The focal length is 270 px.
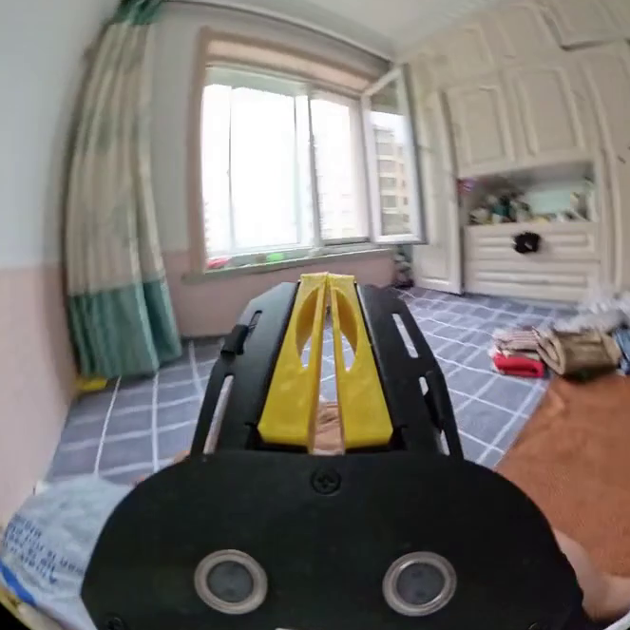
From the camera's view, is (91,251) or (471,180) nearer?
(91,251)

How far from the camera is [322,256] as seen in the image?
3.152 metres

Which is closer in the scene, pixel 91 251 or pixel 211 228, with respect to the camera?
pixel 91 251

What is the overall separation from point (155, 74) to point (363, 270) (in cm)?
343.3

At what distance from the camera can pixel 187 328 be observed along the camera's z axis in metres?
2.543

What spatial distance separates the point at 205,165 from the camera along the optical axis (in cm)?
251.5

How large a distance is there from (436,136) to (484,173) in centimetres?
81.6

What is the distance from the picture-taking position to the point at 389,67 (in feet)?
9.834

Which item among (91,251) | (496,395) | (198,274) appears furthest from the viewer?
(198,274)

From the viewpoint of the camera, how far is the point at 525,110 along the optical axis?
1.768 m

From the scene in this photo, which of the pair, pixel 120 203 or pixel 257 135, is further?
pixel 257 135

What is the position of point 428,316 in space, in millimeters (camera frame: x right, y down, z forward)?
(1199, 41, 2703)

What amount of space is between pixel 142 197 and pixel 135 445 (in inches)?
74.52

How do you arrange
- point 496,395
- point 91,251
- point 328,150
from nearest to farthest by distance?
point 496,395 < point 91,251 < point 328,150

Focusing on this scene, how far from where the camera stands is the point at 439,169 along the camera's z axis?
2.820m

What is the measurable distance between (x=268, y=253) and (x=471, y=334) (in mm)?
2384

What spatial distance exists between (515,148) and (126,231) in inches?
154.98

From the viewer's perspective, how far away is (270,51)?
2243 millimetres

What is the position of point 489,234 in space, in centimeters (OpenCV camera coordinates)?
(204.4, -88.8, 261.5)

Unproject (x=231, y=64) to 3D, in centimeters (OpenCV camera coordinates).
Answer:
(-104.8, -286.2, 214.9)

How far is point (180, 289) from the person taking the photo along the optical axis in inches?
95.25

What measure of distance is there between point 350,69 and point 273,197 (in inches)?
91.99

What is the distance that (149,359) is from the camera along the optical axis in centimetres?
196.0
